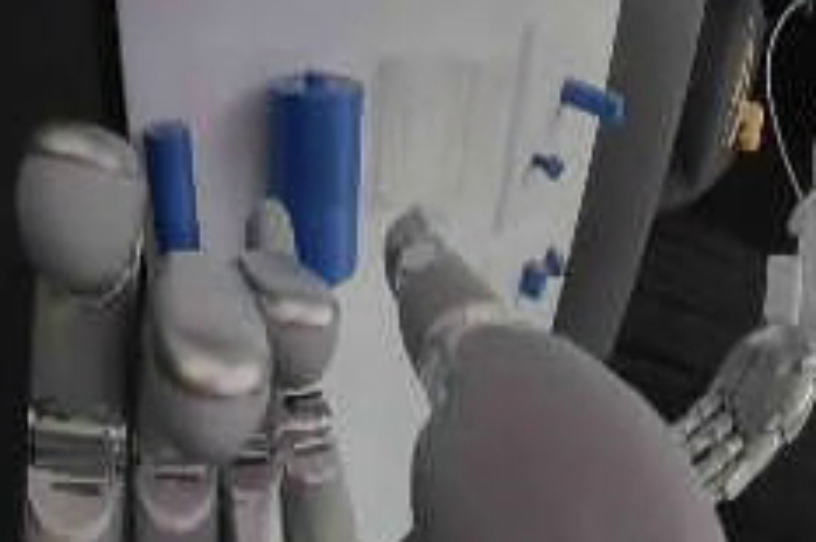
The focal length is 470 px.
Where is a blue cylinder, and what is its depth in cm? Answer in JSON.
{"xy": [309, 117], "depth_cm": 14.2}
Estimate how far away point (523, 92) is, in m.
0.263
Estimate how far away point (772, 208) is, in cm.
218.6
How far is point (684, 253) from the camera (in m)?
2.022
